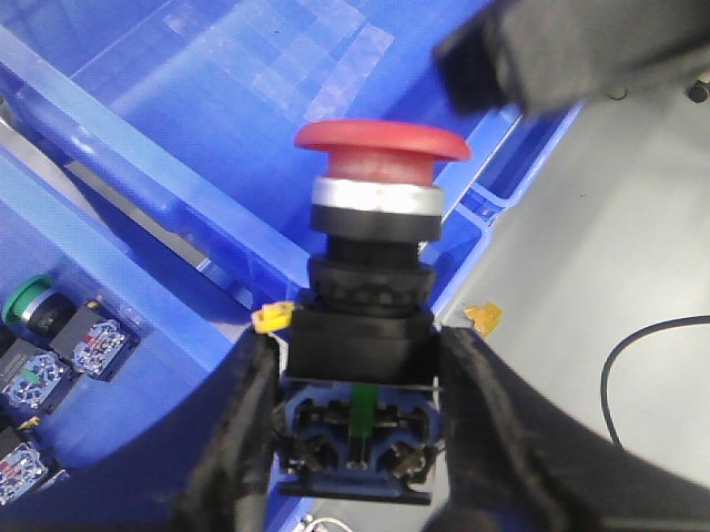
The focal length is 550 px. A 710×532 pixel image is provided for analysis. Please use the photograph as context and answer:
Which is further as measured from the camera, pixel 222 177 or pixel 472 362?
pixel 222 177

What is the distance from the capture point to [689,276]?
4.316ft

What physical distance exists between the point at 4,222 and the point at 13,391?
125mm

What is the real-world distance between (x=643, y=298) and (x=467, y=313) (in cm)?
42.9

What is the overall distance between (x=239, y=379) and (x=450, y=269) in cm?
85.8

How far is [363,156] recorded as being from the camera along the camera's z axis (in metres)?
0.111

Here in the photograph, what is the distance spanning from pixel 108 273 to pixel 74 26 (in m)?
0.226

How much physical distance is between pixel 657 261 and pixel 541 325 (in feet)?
1.128

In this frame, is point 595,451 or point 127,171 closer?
point 595,451

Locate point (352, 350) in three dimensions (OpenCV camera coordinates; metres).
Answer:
(-0.001, 0.022, 0.111)

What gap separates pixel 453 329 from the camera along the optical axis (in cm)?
10.9

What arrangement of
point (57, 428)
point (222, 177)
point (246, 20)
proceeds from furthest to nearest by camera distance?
point (246, 20) > point (222, 177) > point (57, 428)

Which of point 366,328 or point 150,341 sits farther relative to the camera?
point 150,341

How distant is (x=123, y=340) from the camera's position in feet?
1.156

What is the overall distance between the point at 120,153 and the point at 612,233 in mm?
1326

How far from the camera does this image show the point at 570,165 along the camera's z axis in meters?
1.439

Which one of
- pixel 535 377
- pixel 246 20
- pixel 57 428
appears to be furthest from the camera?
pixel 535 377

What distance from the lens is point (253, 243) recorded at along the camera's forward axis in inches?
9.97

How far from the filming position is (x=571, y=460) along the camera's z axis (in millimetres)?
66

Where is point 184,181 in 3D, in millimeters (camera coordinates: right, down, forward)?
(-81, -29, 260)

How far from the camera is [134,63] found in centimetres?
44.6

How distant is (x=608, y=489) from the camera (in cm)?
5.9

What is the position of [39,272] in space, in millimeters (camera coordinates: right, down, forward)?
(-218, 20, 380)
